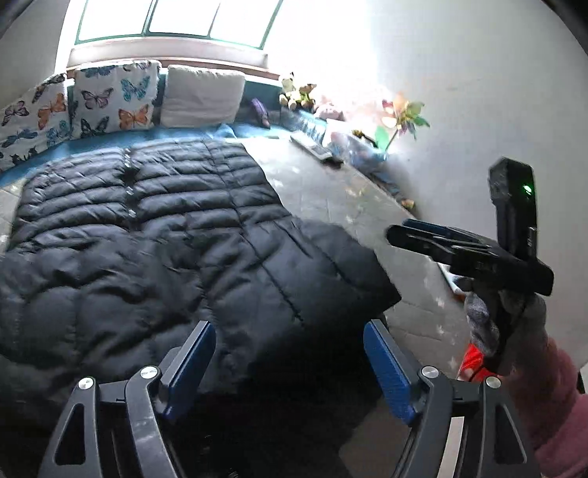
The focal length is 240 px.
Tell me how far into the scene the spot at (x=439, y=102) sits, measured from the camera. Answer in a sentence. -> The range from the camera to the spot at (x=439, y=102) is 116.8 cm.
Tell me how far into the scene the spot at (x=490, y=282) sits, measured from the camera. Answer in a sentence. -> The range from the camera to the spot at (x=490, y=282) is 15.5 cm.
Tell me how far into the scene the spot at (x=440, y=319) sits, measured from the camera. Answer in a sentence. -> The range from the camera to the spot at (x=440, y=319) is 39.5 cm.
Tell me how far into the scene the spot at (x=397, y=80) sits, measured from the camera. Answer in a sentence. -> The range from the camera to the spot at (x=397, y=80) is 130.9 cm.
